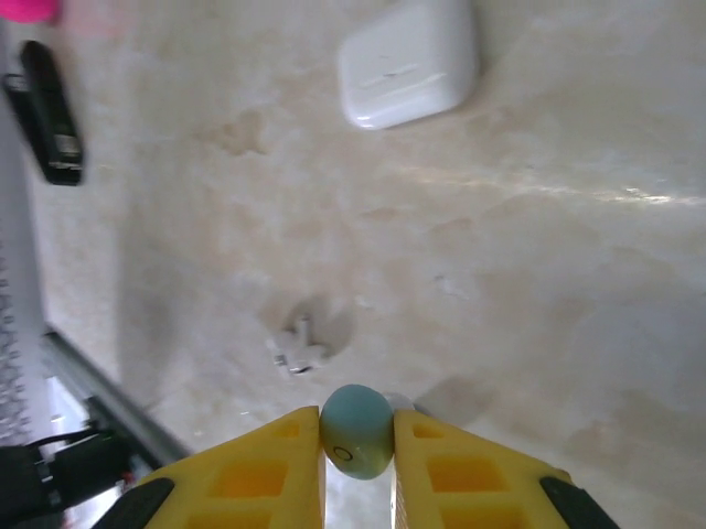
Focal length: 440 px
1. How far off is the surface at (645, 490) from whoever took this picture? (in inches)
Around 5.9 in
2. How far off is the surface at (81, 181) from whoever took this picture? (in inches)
Around 18.1 in
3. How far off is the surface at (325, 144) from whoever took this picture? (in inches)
Around 8.7 in
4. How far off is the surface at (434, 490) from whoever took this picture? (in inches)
Around 2.4 in
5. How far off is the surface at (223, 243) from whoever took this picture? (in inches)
Around 11.8 in
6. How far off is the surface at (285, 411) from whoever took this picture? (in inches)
Around 11.2 in
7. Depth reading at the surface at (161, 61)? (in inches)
Around 12.4 in
